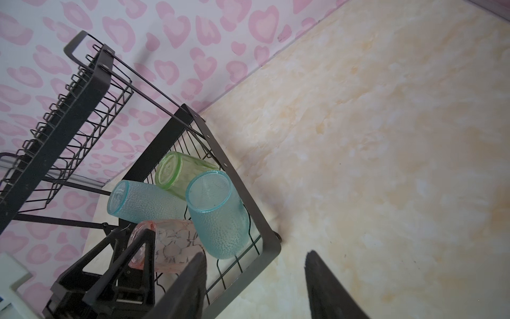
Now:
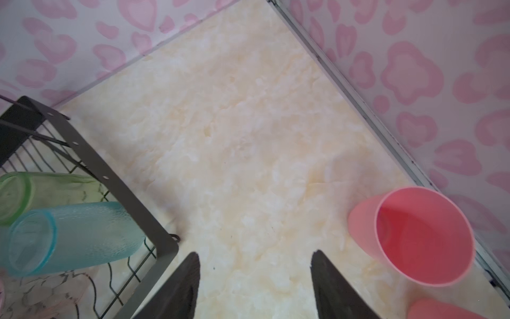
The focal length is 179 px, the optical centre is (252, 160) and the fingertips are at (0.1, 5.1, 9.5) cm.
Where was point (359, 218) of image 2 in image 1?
out of view
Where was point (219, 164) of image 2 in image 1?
[332, 164]
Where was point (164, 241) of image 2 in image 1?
[269, 236]
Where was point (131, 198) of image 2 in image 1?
[242, 187]
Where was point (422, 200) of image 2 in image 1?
out of view
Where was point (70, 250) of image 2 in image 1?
[209, 220]
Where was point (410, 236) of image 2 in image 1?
out of view
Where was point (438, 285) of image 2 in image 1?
out of view
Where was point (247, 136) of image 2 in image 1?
[374, 133]
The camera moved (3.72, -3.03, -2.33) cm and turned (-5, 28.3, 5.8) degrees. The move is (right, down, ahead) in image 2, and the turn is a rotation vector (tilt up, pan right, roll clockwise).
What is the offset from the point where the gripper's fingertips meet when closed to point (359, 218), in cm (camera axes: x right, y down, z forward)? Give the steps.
In image 1: out of view, so can't triangulate
Depth by eye ≈ 21.1 cm
Right of the camera ≈ 12.6 cm
Down from the camera ≈ 6.4 cm
Offset = (right, down, depth) − fingertips = (12.6, 6.4, 21.1) − (0.1, 5.1, 9.5) = (12.5, 1.3, 11.6) cm
If I closed now, would that point be between the fingertips? no
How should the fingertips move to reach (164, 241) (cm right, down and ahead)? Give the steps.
In image 1: (269, 236)
Lens distortion: small
With the camera's turn undone = (269, 236) rotated by (5, -28.3, -5.8) degrees = (185, 225)
Parallax in x = 185 − 164 = 21 px
Pixels from centre = 185 − 252 = -67 px
Depth = (focal length × move right − pixels from centre × move ahead) ÷ parallax = (179 × 3.72 − (-67) × (-2.33)) ÷ 21 = (665.88 − 156.11) ÷ 21 = 509.77 ÷ 21 = 24.3 cm
Right of the camera ≈ -12.1 cm
Down from the camera ≈ 10.3 cm
Offset = (right, down, depth) − fingertips = (-12.1, 10.3, 24.3) − (0.1, 5.1, 9.5) = (-12.2, 5.2, 14.8) cm
If I closed now, would that point be between the fingertips? no
